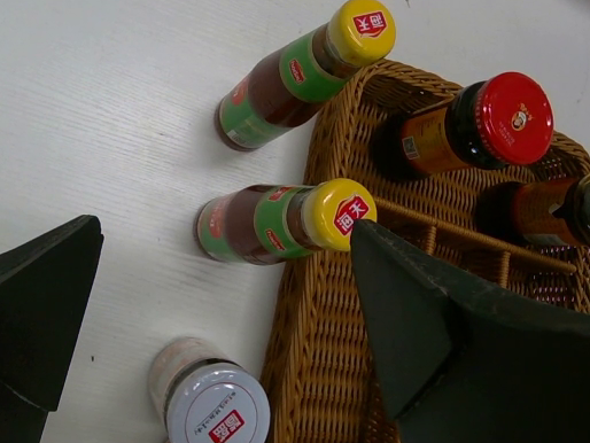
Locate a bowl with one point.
I can't tell, because I don't see any bowl.
